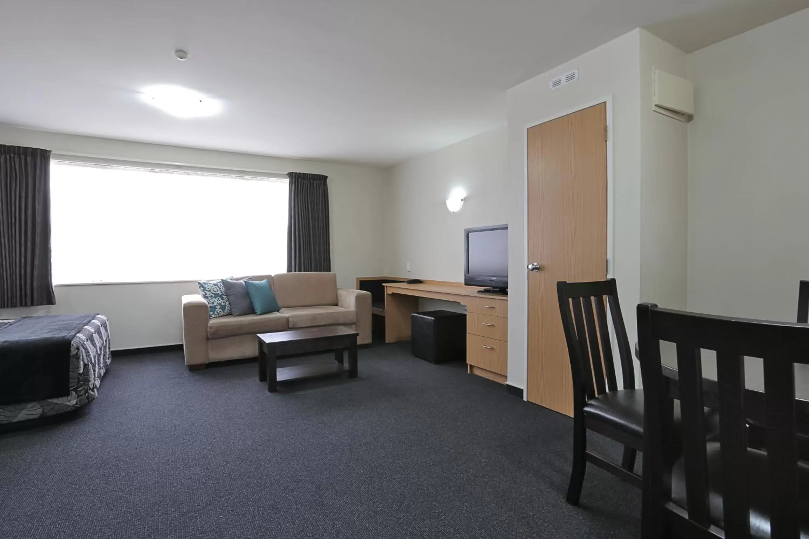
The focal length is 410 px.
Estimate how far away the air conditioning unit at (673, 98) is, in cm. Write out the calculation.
Opposite edges: (654, 69), (690, 120)
True size ≈ 38.7 cm
Apparent size = √((690 − 654)² + (120 − 69)²) = 62 px
Distance = focal length × true size / apparent size = 410 × 38.7 / 62 = 255.9 cm
